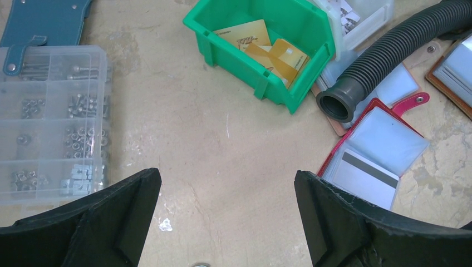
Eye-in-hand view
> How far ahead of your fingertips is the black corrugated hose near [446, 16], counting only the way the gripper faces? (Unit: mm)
270 mm
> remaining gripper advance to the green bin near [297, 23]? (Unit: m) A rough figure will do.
0.26 m
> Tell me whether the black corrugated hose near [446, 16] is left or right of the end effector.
Right
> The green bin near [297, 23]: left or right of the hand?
Right
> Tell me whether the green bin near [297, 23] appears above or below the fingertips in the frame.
Above
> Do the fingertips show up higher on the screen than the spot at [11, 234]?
Yes
